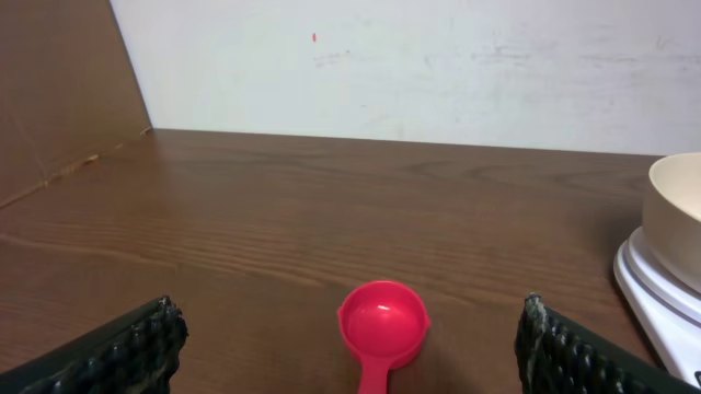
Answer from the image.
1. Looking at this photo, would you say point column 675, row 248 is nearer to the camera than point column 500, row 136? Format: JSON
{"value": true}
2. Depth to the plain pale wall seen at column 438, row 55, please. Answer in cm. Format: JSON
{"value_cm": 53.3}
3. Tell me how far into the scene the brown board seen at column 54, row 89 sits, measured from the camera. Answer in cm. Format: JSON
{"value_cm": 51.9}
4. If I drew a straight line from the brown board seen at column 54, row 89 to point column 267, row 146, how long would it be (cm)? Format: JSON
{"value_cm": 31.7}
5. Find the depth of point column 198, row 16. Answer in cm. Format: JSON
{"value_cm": 57.5}
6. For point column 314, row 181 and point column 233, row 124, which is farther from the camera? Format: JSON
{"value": "point column 233, row 124"}
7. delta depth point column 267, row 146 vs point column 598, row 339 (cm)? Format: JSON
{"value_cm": 53.6}
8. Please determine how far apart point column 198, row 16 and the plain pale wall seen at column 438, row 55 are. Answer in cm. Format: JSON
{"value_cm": 39.0}
